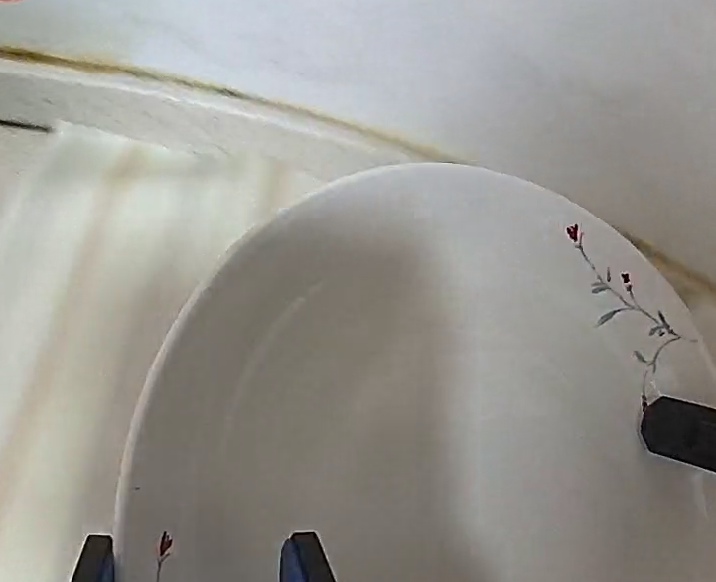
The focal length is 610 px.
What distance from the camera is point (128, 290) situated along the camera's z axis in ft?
1.003

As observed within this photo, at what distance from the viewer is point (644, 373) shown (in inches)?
7.80

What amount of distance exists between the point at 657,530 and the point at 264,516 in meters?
0.140

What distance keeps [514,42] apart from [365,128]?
0.374ft

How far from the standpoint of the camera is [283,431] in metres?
0.151

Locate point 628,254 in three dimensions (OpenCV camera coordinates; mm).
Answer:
(97, -16, 202)

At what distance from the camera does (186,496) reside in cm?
12.3

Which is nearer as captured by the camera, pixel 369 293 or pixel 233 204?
pixel 369 293

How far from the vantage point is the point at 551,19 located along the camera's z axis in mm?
307

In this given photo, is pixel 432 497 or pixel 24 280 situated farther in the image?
pixel 24 280

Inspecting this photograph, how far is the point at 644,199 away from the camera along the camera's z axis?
15.99 inches

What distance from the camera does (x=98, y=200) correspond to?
0.331 m

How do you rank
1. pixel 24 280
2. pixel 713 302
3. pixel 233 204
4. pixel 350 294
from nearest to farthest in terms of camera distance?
pixel 350 294 → pixel 24 280 → pixel 233 204 → pixel 713 302

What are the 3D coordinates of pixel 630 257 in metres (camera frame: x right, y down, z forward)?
(0.098, -0.015, 0.202)

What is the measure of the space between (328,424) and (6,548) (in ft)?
0.555

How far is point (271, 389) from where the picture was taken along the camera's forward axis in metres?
0.150

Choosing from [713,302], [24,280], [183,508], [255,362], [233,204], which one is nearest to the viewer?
[183,508]

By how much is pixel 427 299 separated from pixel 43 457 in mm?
188

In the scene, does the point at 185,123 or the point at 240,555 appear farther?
the point at 185,123

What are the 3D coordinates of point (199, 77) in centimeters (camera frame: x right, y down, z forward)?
(-9.2, -13.5, 35.4)

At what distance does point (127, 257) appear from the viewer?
1.038 feet

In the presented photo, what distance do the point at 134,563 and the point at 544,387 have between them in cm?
14.2

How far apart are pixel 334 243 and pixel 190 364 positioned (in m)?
0.055
